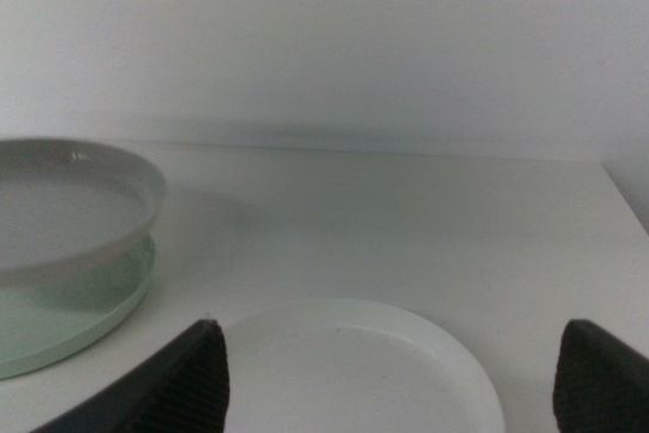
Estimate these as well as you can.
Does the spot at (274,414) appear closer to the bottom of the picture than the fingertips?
yep
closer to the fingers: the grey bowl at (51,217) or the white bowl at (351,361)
white bowl
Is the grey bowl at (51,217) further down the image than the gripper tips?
nope
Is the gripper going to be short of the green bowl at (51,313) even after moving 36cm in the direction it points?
nope
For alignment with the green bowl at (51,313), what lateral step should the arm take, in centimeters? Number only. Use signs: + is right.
-21.9
